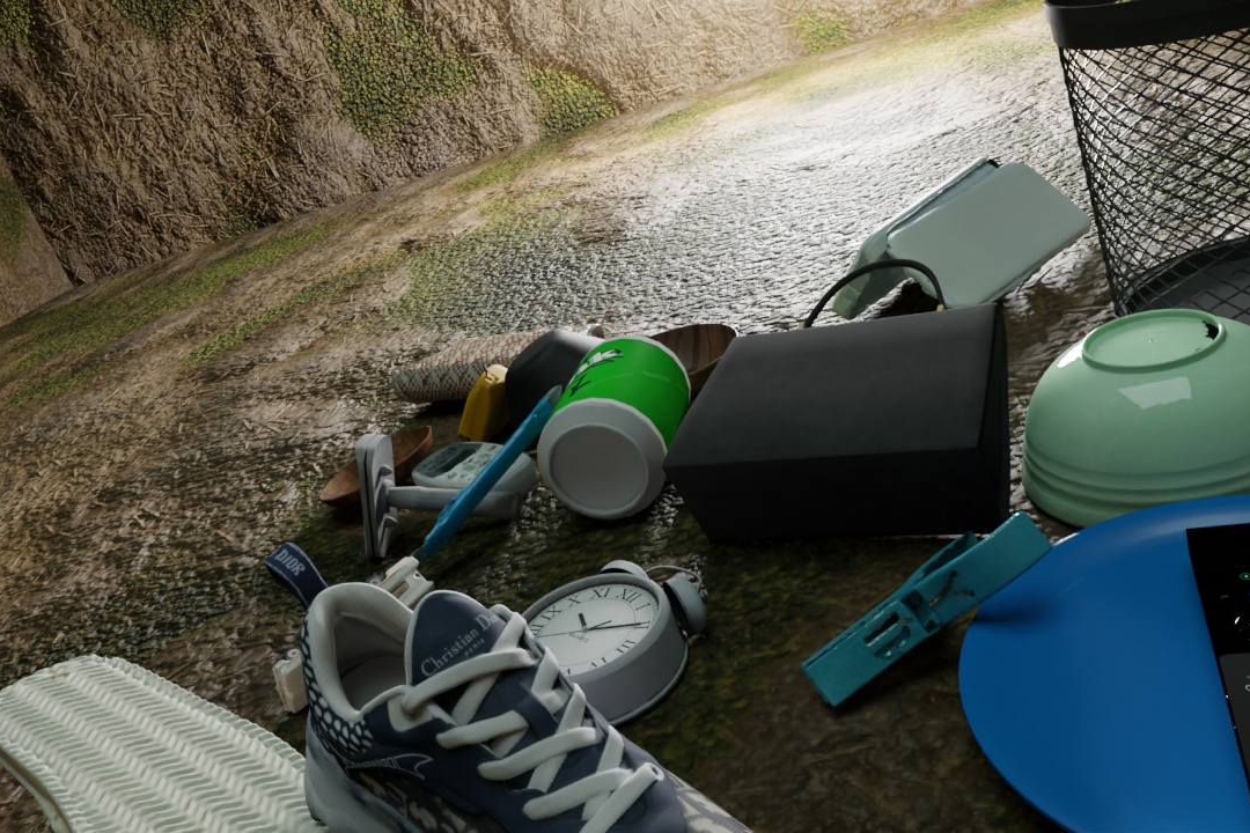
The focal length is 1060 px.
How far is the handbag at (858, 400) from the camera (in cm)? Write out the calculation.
Edges: (663, 463), (1009, 463)
Actual size parallel to the image plane ≈ 20.8 cm
Size in pixels = 1009 - 663 = 346 px
Distance from the camera = focal length × actual size / size in pixels = 1060 × 20.8 / 346 = 63.7 cm
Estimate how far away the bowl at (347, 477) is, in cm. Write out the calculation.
Edges: (320, 500), (432, 435)
Actual size parallel to the image plane ≈ 10.8 cm
Size in pixels = √((432 - 320)² + (500 - 435)²) = 129 px
Distance from the camera = focal length × actual size / size in pixels = 1060 × 10.8 / 129 = 88.7 cm
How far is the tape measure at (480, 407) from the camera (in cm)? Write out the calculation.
Edges: (499, 363), (478, 441)
Actual size parallel to the image plane ≈ 6.9 cm
Size in pixels = √((499 - 478)² + (441 - 363)²) = 81 px
Distance from the camera = focal length × actual size / size in pixels = 1060 × 6.9 / 81 = 90.3 cm
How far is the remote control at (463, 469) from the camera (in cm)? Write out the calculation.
Edges: (413, 470), (536, 478)
Actual size parallel to the image plane ≈ 9.6 cm
Size in pixels = √((536 - 413)² + (478 - 470)²) = 123 px
Distance from the camera = focal length × actual size / size in pixels = 1060 × 9.6 / 123 = 82.7 cm
